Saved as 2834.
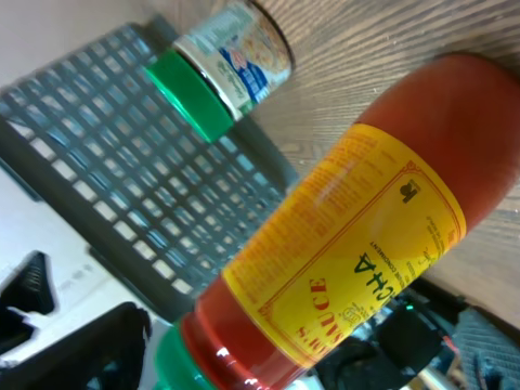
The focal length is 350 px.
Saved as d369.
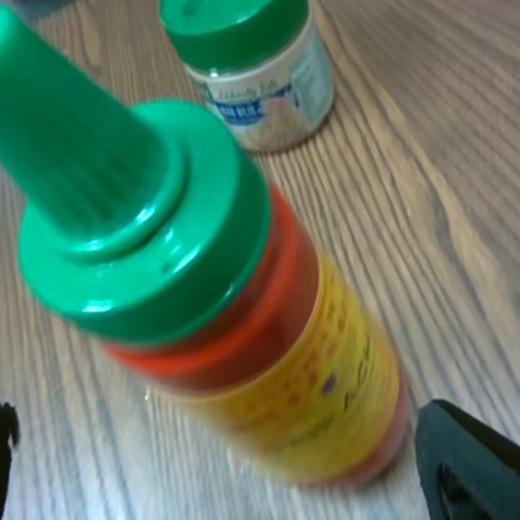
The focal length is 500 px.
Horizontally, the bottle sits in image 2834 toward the right.
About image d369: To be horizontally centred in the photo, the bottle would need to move right.
